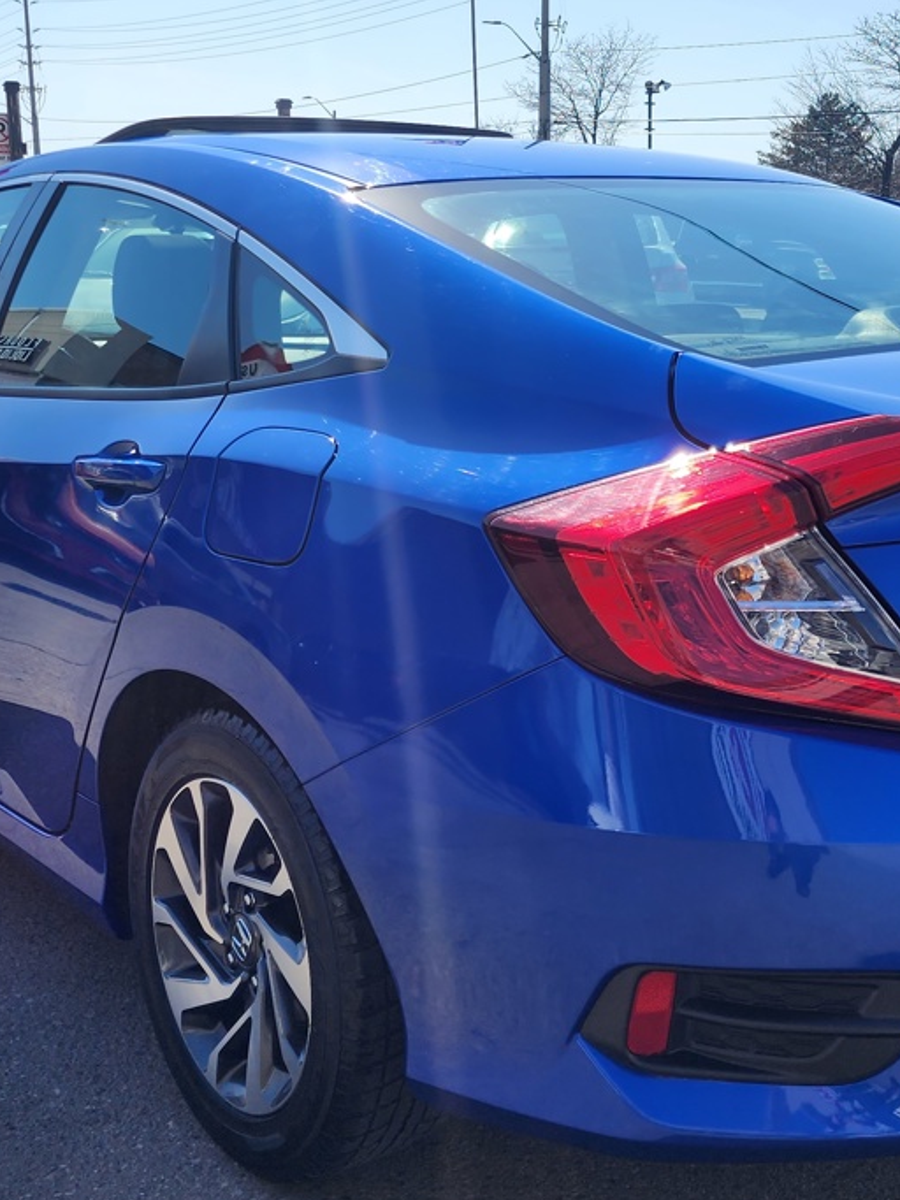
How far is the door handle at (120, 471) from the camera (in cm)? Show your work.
Edge pixels: (73, 474), (168, 472)
True size ~ 12.5 cm
Apparent size = sqrt((168 - 73)**2 + (474 - 472)**2) = 95 px
Focal length ~ 1680 px
Distance from the camera = focal length * true size / apparent size = 1680 * 12.5 / 95 = 221.1 cm
